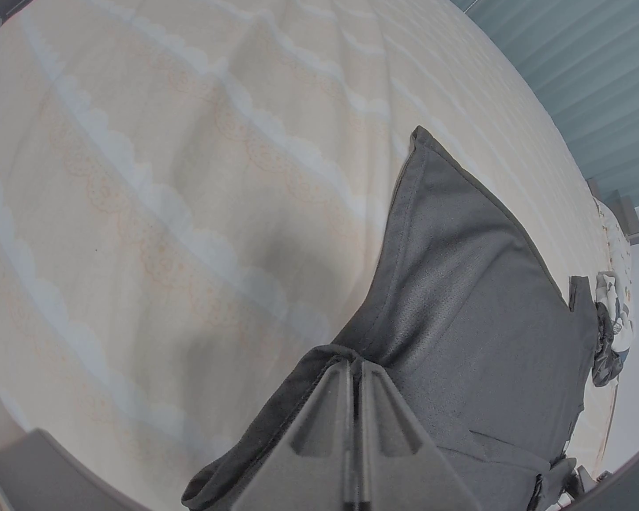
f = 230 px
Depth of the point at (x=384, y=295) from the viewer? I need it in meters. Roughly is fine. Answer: The depth is 0.12m.
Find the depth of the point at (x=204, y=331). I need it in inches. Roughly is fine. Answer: Depth: 4in.
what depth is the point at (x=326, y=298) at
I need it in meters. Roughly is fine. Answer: I'd estimate 0.12m.
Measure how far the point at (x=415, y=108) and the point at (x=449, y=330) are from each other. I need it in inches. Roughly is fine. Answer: roughly 8in
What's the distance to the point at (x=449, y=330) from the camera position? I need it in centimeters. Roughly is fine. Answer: The camera is 14cm from the point at (x=449, y=330).
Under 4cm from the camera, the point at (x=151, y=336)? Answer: No.
